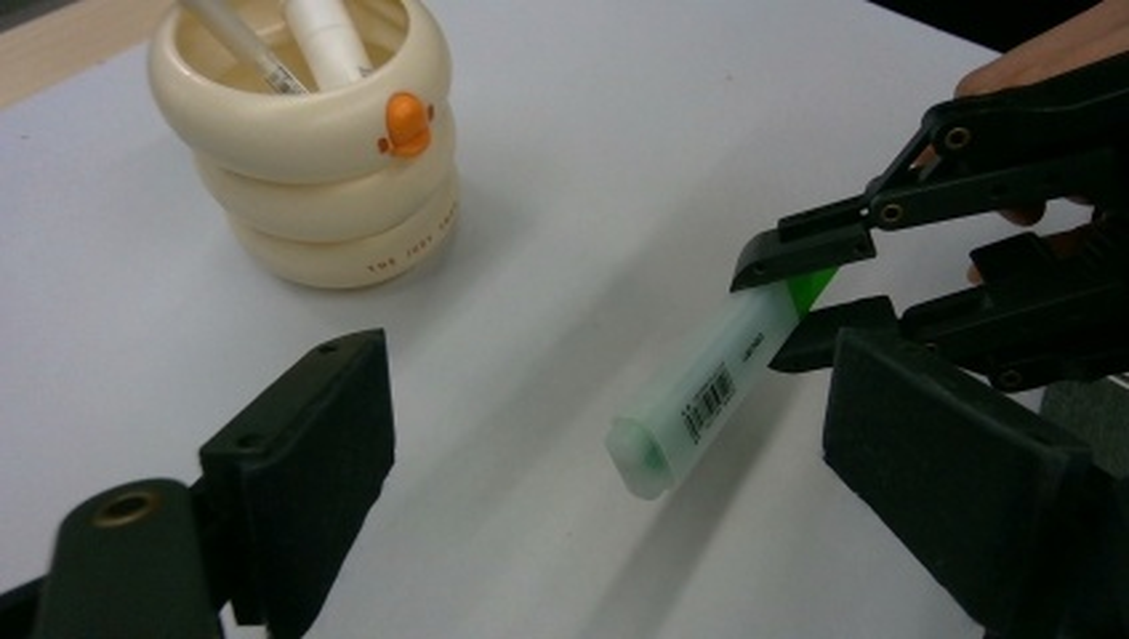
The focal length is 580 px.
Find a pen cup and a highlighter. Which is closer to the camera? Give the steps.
Pen cup: pixel (326, 171), depth: about 19.4 cm
Highlighter: pixel (669, 424), depth: about 14.5 cm
Depths: 14.5 < 19.4
Closer to the camera: highlighter
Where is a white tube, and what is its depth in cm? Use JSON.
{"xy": [331, 35], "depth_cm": 22.0}
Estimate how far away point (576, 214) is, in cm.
29.8
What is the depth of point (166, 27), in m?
0.193
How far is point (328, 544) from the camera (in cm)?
7.7
